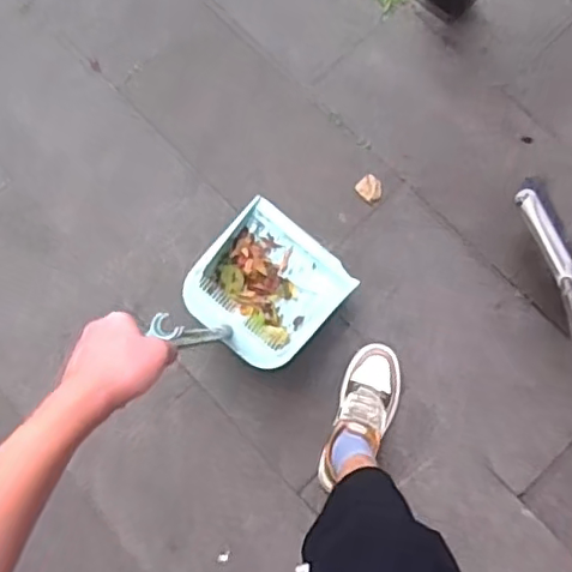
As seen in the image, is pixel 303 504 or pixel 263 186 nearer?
pixel 303 504

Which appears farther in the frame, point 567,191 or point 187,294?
point 567,191

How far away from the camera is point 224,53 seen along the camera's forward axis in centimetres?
158.0

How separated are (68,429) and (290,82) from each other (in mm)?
1189

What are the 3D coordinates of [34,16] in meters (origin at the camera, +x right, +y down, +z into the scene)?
(-0.584, -0.626, 1.604)

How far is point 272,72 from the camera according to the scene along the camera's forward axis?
1557mm

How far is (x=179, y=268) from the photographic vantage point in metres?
1.468

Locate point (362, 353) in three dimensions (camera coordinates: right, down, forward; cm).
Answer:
(15.3, 13.3, 140.3)

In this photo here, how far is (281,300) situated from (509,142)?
630 millimetres

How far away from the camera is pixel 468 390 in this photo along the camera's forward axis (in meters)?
1.391

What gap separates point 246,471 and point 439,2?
43.47 inches

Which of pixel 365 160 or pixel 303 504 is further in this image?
pixel 365 160

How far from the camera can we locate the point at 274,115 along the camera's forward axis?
5.074 feet

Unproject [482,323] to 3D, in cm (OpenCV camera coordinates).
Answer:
(39.8, 7.5, 141.4)

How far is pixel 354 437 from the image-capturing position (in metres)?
1.272

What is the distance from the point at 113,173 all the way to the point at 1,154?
0.806 ft

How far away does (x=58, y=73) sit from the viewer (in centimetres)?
157.3

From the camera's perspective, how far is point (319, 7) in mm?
1610

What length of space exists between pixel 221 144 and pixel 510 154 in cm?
64.2

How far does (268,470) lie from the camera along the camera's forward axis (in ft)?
4.615

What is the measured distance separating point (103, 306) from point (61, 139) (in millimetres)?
381
